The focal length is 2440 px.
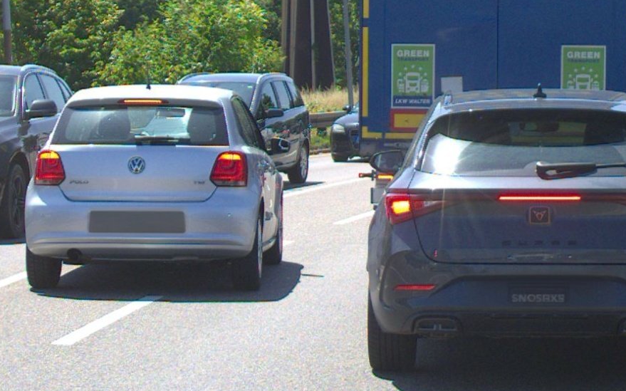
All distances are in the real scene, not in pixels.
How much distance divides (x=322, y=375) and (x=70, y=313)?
338 centimetres

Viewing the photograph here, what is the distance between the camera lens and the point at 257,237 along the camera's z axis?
55.0ft

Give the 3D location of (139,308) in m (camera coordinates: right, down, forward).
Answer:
(-1.13, 0.73, 15.91)

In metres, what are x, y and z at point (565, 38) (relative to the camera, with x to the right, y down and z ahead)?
(2.28, -1.40, 22.00)

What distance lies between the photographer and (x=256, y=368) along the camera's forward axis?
502 inches

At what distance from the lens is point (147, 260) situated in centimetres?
1676

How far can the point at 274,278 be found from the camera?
1711 cm

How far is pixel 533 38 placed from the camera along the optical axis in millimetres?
22028

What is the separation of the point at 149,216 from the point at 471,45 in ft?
20.7

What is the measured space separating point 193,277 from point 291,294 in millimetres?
692

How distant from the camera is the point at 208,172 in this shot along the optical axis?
16680 mm

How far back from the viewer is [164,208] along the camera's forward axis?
54.5 ft

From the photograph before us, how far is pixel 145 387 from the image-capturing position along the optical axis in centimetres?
1199

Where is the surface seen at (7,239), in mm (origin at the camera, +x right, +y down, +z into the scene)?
(-2808, 401, 22409)

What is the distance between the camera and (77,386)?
38.7 ft

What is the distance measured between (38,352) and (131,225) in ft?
11.2

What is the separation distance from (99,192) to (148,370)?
172 inches
